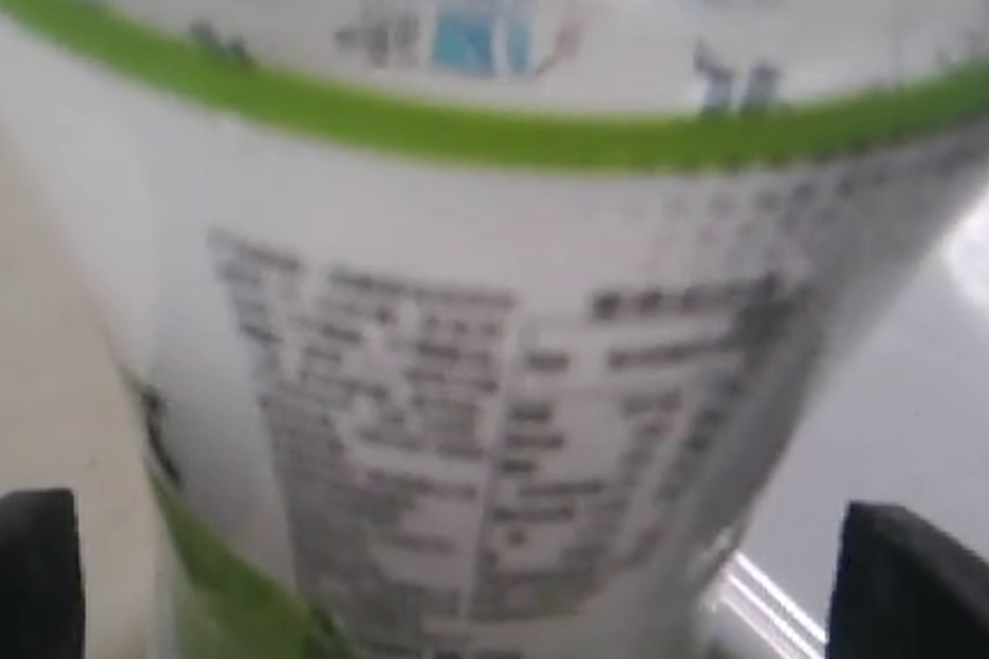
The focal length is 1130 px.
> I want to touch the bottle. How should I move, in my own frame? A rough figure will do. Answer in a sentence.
The arm brings its fingertips to the bottle by translating the gripper 0 mm to the right, 45 mm up and 48 mm back.
